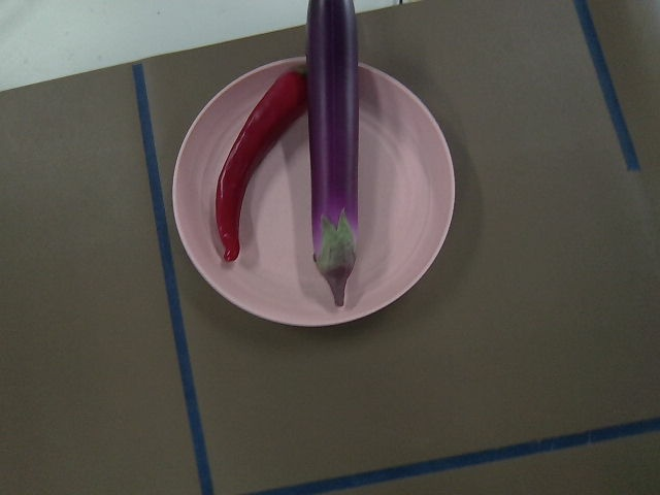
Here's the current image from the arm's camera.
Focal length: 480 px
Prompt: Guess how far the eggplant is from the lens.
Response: 0.378 m.

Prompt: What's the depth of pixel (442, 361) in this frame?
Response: 0.394 m.

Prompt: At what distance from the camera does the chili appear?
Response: 0.408 m.

